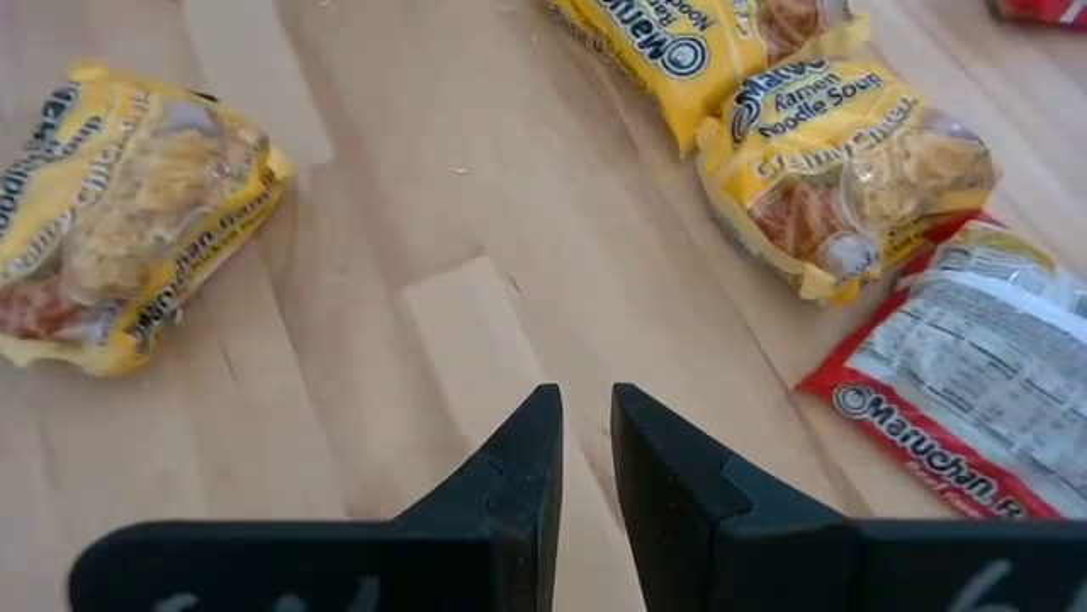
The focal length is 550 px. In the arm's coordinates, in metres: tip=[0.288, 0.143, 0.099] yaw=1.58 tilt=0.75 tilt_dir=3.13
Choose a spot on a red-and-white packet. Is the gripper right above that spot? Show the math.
Red-and-white packet: pixel (957, 374)
Going straight down, the gripper lands at: (560, 471)
Gap right in the image ≈ 0.151 m
Gap up in the image ≈ 0.033 m
Image right, in the arm's axes = (cos(yaw), sin(yaw)) = (cos(1.58), sin(1.58)) = (-0.009, 1.000)
Image up, in the arm's axes = (-sin(yaw), cos(yaw)) = (-1.000, -0.009)
Move = gap right × image right + gap up × image up = 0.151 × (-0.009, 1.000) + 0.033 × (-1.000, -0.009) = (-0.034, 0.151) m
Target = tip + move = (0.288, 0.143) + (-0.034, 0.151) = (0.254, 0.294) m
Distance to move = √((-0.034)² + 0.151²) = 0.155 m
Lined up (within 0.02 m)? 0.155 ≥ 0.02, so no
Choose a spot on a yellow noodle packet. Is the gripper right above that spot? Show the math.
Yellow noodle packet: pixel (846, 175)
Going straight down, the gripper lands at: (560, 471)
Gap right in the image ≈ 0.118 m
Gap up in the image ≈ 0.114 m
Image right, in the arm's axes = (cos(yaw), sin(yaw)) = (cos(1.58), sin(1.58)) = (-0.009, 1.000)
Image up, in the arm's axes = (-sin(yaw), cos(yaw)) = (-1.000, -0.009)
Move = gap right × image right + gap up × image up = 0.118 × (-0.009, 1.000) + 0.114 × (-1.000, -0.009) = (-0.115, 0.117) m
Target = tip + move = (0.288, 0.143) + (-0.115, 0.117) = (0.173, 0.260) m
Distance to move = √((-0.115)² + 0.117²) = 0.164 m
Lined up (within 0.02 m)? 0.164 ≥ 0.02, so no
